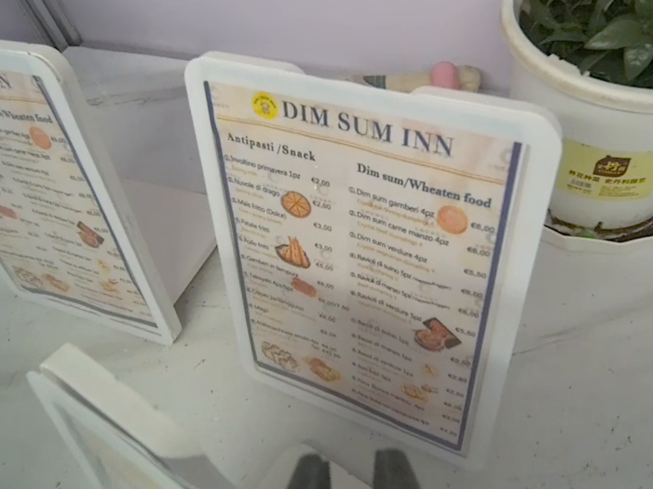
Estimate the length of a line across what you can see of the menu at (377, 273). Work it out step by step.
Actual size ≈ 14.2 cm
Endpoints: (234, 244), (493, 297)
Apparent size = √((493 − 234)² + (297 − 244)²) = 264 px
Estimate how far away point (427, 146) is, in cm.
20.1
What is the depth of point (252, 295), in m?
0.304
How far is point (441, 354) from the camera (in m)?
0.258
